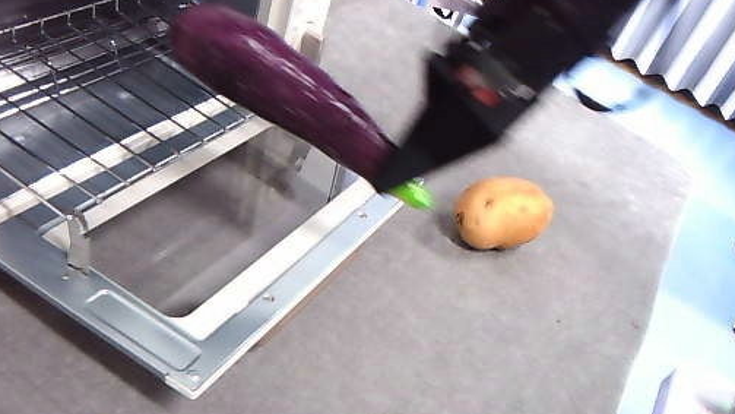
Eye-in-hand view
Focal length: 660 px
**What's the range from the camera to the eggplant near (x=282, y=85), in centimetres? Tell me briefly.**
Close to 34.4 cm.

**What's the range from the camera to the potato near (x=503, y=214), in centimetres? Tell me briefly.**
Close to 56.2 cm.

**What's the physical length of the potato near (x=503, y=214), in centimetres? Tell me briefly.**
close to 8.9 cm

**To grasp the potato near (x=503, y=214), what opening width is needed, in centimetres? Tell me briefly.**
6.3 cm, roughly.

